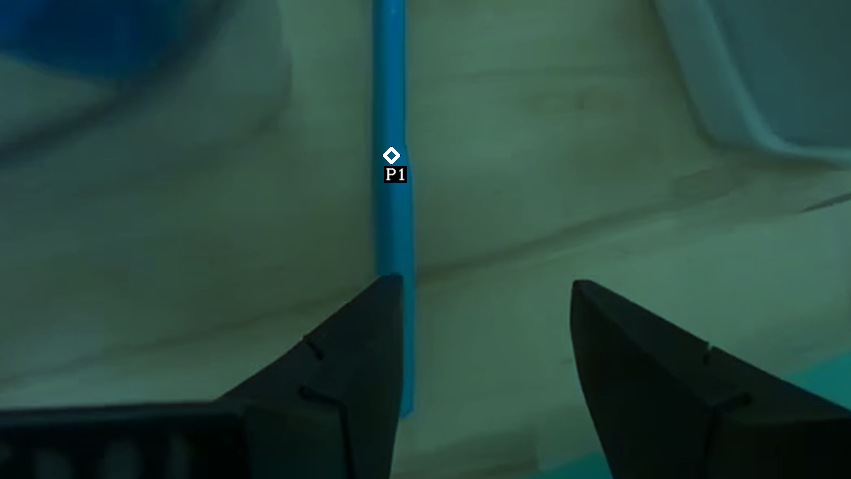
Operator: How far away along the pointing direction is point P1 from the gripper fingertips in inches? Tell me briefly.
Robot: About 2.1 in along the axis.
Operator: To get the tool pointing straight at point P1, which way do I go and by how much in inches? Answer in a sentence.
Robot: You'd go 1.0 in left and 0.7 in up.
